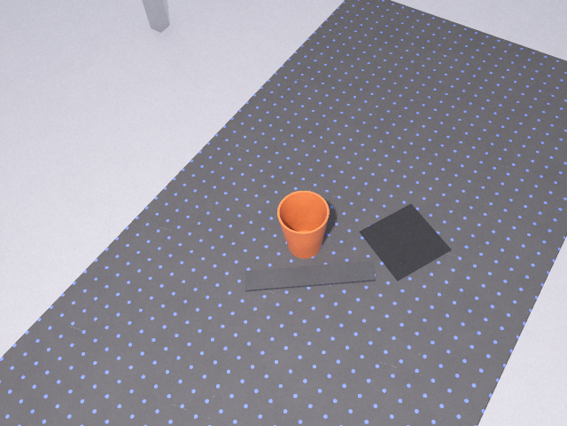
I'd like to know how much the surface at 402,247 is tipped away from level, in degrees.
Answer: 0
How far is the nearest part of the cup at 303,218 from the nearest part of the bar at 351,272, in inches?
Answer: 0.6
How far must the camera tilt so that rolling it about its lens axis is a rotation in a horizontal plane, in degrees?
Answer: 34
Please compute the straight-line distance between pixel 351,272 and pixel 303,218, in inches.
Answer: 4.4
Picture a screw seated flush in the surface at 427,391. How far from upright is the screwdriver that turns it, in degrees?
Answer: 0
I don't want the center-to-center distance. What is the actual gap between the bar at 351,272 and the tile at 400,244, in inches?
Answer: 0.6
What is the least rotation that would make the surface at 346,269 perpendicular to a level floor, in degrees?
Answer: 90
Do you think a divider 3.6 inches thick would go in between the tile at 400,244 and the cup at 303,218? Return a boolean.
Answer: False
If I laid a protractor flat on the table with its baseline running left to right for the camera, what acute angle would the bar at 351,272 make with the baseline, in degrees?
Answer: 4
